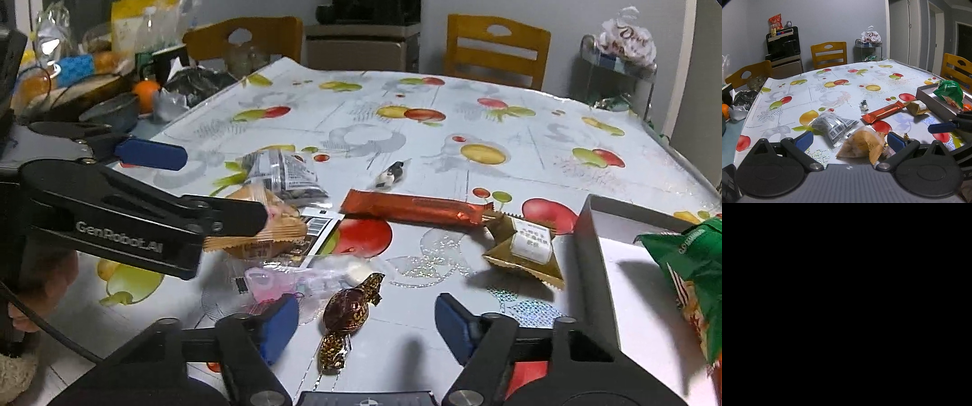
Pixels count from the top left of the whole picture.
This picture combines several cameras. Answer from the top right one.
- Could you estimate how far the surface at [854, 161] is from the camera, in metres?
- Its depth is about 0.177 metres.
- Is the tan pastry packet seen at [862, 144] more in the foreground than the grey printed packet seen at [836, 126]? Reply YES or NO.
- YES.
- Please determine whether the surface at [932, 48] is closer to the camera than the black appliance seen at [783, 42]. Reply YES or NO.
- NO.
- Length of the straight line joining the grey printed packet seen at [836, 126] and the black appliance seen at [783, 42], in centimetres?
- About 131.4 centimetres.
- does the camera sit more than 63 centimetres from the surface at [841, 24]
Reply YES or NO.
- YES.
